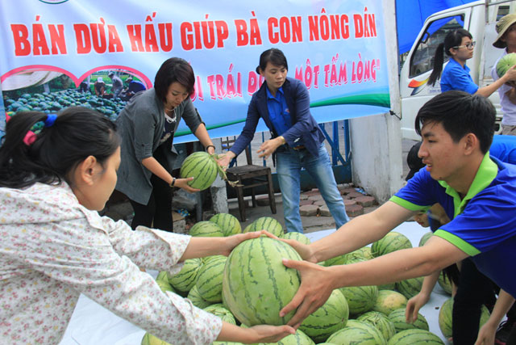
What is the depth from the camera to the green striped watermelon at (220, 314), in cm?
258.7
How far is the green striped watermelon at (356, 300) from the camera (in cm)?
270.5
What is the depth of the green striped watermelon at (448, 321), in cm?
257.4
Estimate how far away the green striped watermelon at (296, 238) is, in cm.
325.2
